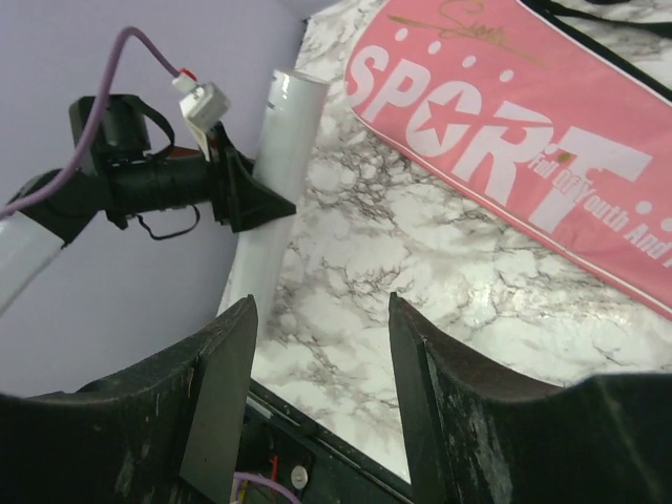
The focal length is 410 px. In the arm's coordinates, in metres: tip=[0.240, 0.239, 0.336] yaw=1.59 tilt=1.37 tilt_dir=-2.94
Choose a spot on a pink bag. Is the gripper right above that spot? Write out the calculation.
Pink bag: at (547, 128)
Going straight down, the gripper lands at: (571, 381)
Error right in the image ≈ 0.038 m (measured parallel to the ground, though from here the point appears left of the landing spot)
Error up in the image ≈ 0.250 m
Image right, in the arm's axes = (cos(yaw), sin(yaw)) = (cos(1.59), sin(1.59)) = (-0.019, 1.000)
Image up, in the arm's axes = (-sin(yaw), cos(yaw)) = (-1.000, -0.019)
Move = error right * image right + error up * image up = 0.038 * (-0.019, 1.000) + 0.250 * (-1.000, -0.019) = (-0.251, 0.033) m
Goal = tip + move = (0.240, 0.239) + (-0.251, 0.033) = (-0.011, 0.272) m
Distance to move = sqrt((-0.251)^2 + 0.033^2) = 0.253 m
Lined up (within 0.02 m)? 0.253 >= 0.02, so no
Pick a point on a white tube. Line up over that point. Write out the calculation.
White tube: at (297, 97)
Going straight down, the gripper lands at: (571, 381)
Error right in the image ≈ -0.163 m
Error up in the image ≈ 0.306 m
Image right, in the arm's axes = (cos(yaw), sin(yaw)) = (cos(1.59), sin(1.59)) = (-0.019, 1.000)
Image up, in the arm's axes = (-sin(yaw), cos(yaw)) = (-1.000, -0.019)
Move = error right * image right + error up * image up = -0.163 * (-0.019, 1.000) + 0.306 * (-1.000, -0.019) = (-0.303, -0.169) m
Goal = tip + move = (0.240, 0.239) + (-0.303, -0.169) = (-0.063, 0.070) m
Distance to move = sqrt((-0.303)^2 + (-0.169)^2) = 0.347 m
Lined up before the move (within 0.02 m)? 0.347 >= 0.02, so no
